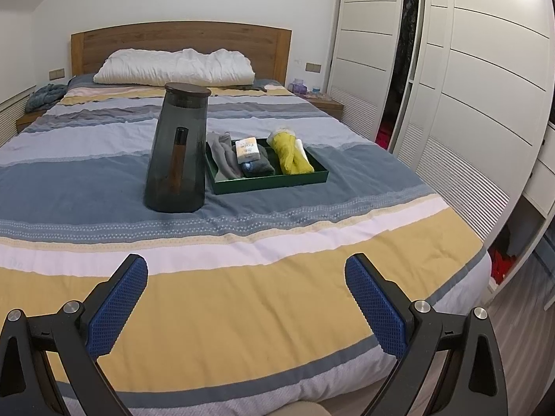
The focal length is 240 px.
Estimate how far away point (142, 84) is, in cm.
143.8
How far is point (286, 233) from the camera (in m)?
0.451
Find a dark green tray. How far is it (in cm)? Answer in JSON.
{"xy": [274, 182], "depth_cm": 56.9}
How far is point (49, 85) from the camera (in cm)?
140.8
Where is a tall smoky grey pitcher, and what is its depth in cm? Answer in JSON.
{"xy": [178, 153], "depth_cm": 46.5}
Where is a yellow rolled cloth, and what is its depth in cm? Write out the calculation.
Location: (290, 152)
Edges: (278, 159), (303, 147)
Apparent size = √((303 − 278)² + (159 − 147)²) = 28 px
Real size ≈ 8.0 cm
Distance = focal length × real size / apparent size = 240 × 8.0 / 28 = 68.6 cm
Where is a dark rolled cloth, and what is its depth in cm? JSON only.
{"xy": [262, 166], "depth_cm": 60.5}
